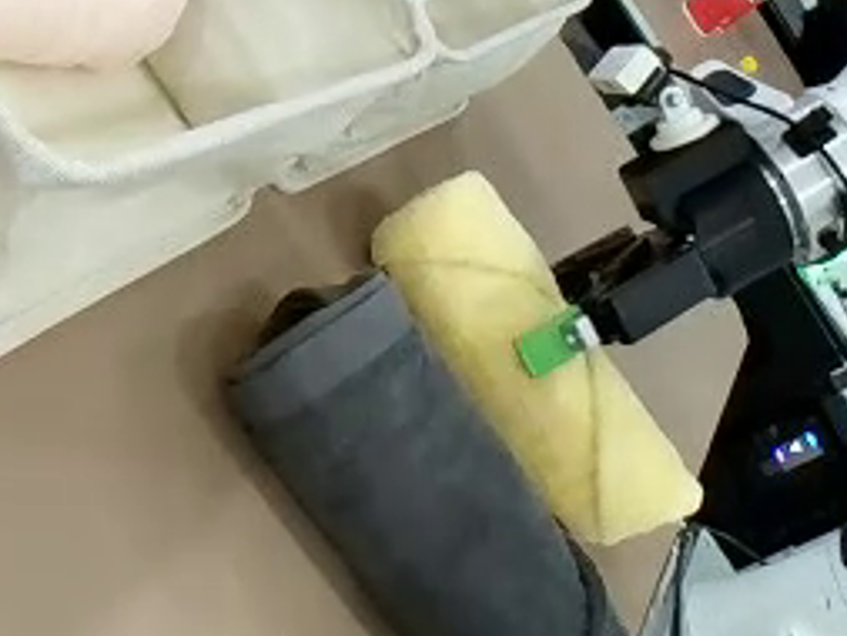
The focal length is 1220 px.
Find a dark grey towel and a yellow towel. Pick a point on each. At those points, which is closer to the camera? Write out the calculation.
Dark grey towel: pixel (353, 410), depth ≈ 46.7 cm
Yellow towel: pixel (597, 460), depth ≈ 63.2 cm
Compare the depths: 46.7 < 63.2
Answer: dark grey towel
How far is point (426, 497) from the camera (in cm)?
47.8
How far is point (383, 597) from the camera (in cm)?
48.8
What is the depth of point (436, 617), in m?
0.481
